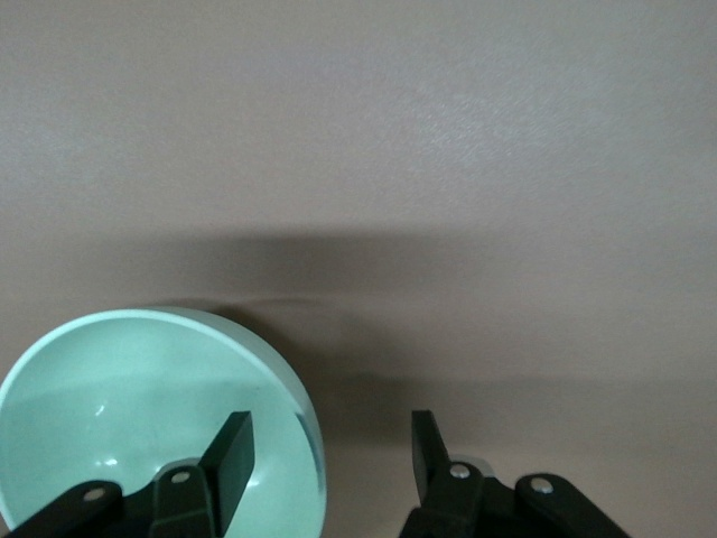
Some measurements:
Question: left or right for the green bowl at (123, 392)
Answer: left

Question: Is the green bowl beyond where the jaws end up after a 20mm advance along their pointing direction? Answer yes or no.
Answer: yes

